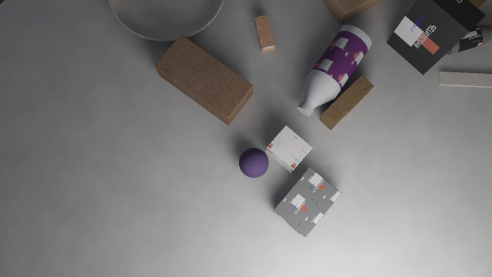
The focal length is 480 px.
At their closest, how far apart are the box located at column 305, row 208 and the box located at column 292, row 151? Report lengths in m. 0.019 m
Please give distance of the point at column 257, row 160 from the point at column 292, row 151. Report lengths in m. 0.067 m
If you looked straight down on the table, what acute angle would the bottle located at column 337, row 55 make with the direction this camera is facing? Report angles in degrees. 35°
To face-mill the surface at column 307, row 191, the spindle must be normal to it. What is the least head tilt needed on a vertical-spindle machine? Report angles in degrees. 0°
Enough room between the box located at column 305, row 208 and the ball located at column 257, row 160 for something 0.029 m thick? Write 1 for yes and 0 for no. 1
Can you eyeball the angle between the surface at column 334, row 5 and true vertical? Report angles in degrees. 1°
